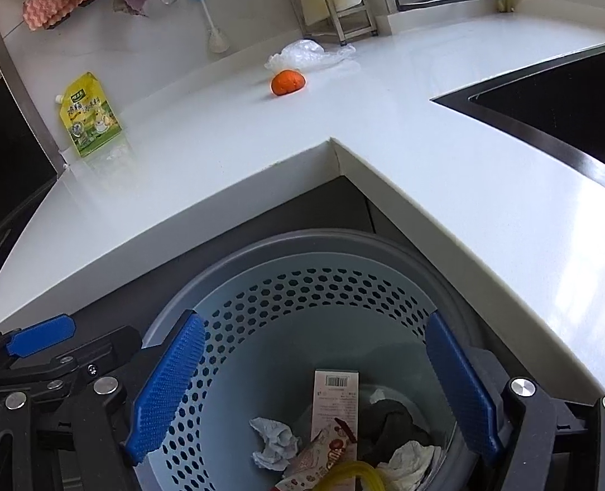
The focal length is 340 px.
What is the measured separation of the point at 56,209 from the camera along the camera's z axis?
1.449ft

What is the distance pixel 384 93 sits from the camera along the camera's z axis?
0.309m

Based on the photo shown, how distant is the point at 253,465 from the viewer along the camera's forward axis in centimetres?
32.1

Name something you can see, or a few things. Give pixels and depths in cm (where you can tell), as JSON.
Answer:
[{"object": "yellow-green pouch", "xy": [93, 116], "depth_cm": 65.3}, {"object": "clear plastic bag", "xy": [308, 54]}, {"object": "grey-blue perforated bin", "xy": [291, 244], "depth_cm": 29.7}]

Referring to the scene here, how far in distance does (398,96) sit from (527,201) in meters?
0.188

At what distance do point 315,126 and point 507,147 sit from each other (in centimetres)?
16.9

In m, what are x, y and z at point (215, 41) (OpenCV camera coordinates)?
(-0.203, -0.463, 0.668)

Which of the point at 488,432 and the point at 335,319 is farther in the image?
the point at 335,319

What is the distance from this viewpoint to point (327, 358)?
15.47 inches

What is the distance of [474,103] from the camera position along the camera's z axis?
0.252 metres

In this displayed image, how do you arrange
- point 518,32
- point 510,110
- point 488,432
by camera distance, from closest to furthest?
point 488,432
point 510,110
point 518,32

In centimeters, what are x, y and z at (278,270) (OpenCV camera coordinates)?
(-2.2, 2.3, 31.6)

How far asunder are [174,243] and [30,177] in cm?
66.4

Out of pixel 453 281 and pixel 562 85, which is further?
pixel 562 85

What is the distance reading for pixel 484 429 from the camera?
0.064 m

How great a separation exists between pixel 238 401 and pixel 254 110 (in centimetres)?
34.3

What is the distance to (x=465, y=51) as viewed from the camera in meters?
0.352

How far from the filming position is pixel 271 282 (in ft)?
1.062
